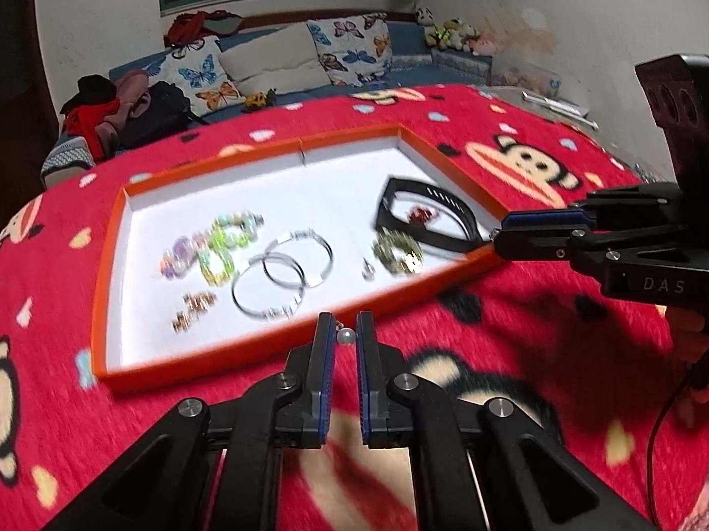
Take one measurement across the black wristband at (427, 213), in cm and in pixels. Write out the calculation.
Physical size ≈ 7.9 cm
Opposite edges: (380, 200), (478, 229)
Size in pixels = sqrt((478 - 380)^2 + (229 - 200)^2) = 102 px
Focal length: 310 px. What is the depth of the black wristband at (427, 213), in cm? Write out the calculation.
Depth = focal length * physical size / size in pixels = 310 * 7.9 / 102 = 24.0 cm
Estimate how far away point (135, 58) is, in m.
1.243
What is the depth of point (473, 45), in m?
1.756
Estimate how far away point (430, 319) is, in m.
0.182
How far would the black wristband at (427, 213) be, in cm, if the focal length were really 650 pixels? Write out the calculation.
Depth = focal length * physical size / size in pixels = 650 * 7.9 / 102 = 50.3 cm
